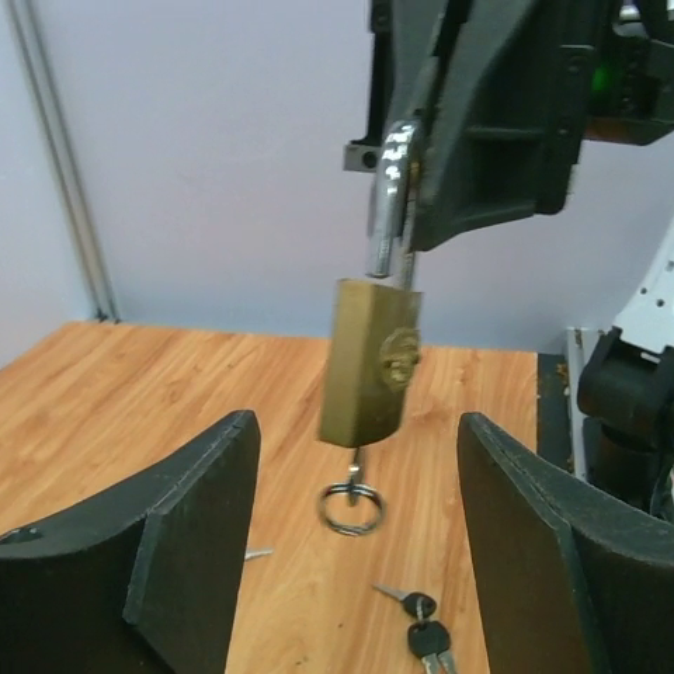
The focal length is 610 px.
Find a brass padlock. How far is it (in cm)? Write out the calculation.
Pixel: (374, 361)
Endpoints: (361, 446), (383, 285)
Span in the image = √((383 - 361)² + (446 - 285)²) = 162 px
Actual span ≈ 3.1 cm
Depth = focal length × actual span / span in the image = 610 × 3.1 / 162 = 11.7 cm
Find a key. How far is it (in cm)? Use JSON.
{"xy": [419, 604], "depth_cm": 44.0}
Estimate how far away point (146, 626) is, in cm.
7.5
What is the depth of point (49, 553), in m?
0.056
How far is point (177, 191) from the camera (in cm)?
88.1
